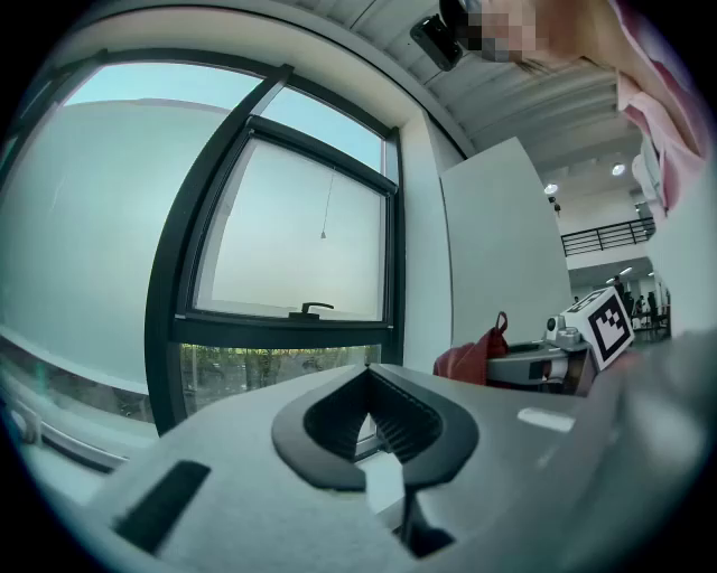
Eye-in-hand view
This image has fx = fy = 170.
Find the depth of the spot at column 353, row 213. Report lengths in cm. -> 87.9 centimetres or so.
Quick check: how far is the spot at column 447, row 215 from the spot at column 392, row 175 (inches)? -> 20.1 inches or so.
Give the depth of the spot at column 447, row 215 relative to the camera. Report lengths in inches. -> About 28.9 inches.
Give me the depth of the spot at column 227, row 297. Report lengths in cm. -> Around 48.9 centimetres.
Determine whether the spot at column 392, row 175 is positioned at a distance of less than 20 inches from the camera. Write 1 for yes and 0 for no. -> 0
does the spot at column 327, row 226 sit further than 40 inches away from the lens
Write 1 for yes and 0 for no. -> 0
